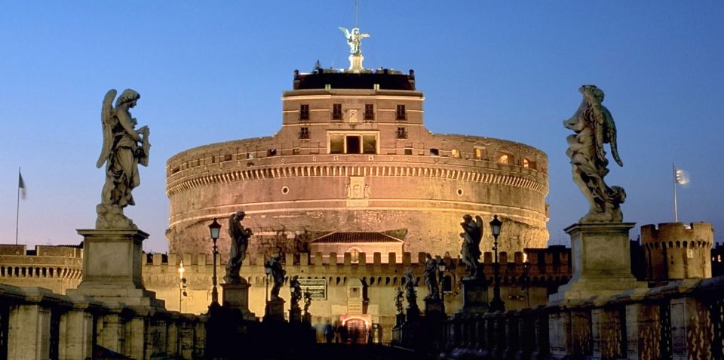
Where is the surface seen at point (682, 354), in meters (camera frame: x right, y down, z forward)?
(2.79, 1.51, 10.38)

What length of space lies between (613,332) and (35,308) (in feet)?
20.5

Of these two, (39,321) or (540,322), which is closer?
(39,321)

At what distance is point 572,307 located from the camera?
1457 cm

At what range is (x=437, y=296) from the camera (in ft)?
113

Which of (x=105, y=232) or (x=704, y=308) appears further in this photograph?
(x=105, y=232)

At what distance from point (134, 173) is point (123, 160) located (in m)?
0.30

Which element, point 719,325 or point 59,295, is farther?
point 59,295

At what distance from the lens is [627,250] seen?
16.6m

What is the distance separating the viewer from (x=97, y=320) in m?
14.8

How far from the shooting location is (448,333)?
3033cm

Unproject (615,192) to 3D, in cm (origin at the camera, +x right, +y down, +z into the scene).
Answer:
(358, 17, 1691)

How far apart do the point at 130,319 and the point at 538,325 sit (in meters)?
5.76

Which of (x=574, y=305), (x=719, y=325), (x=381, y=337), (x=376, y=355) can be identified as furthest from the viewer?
(x=381, y=337)

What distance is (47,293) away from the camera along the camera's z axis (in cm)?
1184

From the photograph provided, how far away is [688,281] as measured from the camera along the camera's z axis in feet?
33.8

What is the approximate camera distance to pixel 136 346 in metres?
15.8

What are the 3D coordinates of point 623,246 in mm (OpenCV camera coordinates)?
(3630, 922, 16594)

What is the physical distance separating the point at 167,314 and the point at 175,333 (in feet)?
3.56

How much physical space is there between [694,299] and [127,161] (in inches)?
389

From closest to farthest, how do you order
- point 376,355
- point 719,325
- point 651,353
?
1. point 719,325
2. point 651,353
3. point 376,355

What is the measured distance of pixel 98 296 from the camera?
1680 centimetres

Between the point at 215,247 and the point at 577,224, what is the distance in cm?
1933
